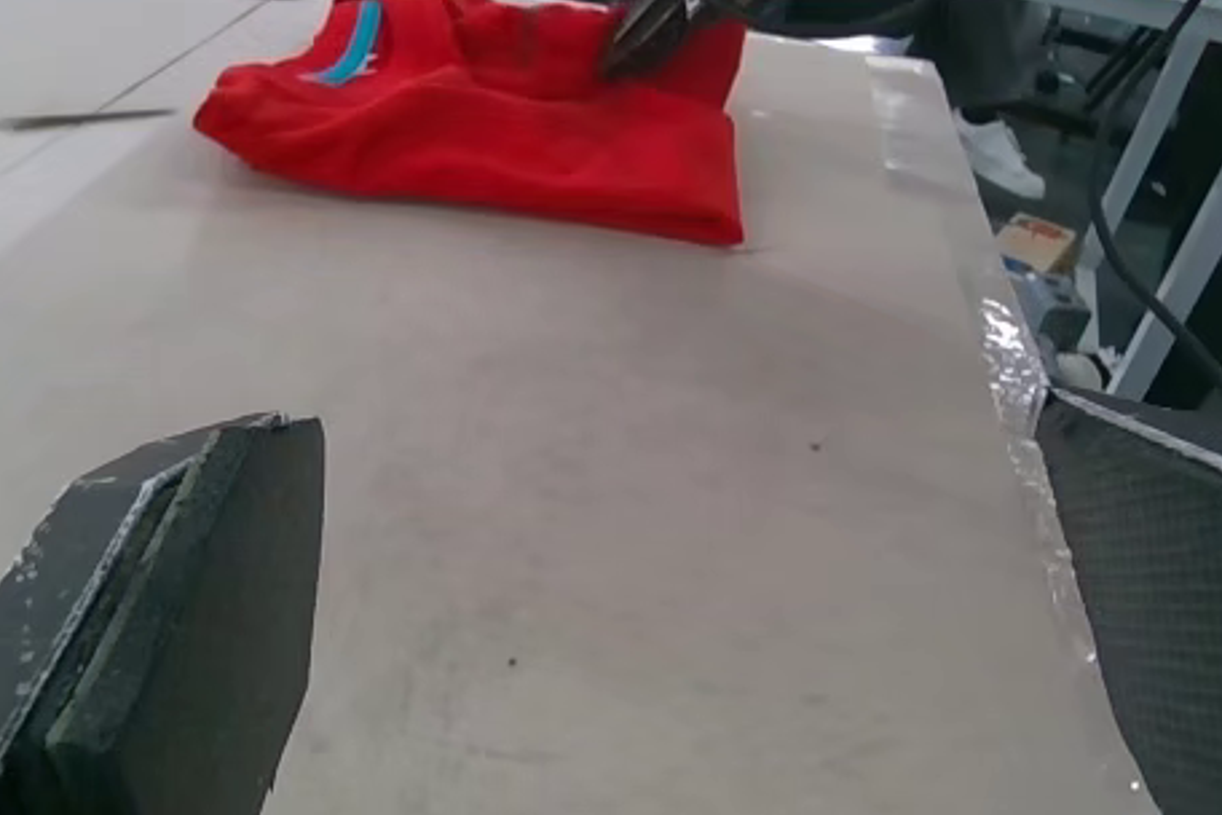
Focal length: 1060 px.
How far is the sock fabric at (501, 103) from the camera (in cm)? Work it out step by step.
Physical size ≈ 20.2 cm
Opposite edges: (238, 67), (732, 135)
Size in the image = √((732 - 238)² + (135 - 67)²) = 499 px
Distance from the camera = focal length × physical size / size in the image = 1060 × 20.2 / 499 = 42.9 cm
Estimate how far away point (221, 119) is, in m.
0.38
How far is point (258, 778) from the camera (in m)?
0.08
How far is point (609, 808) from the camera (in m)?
0.20
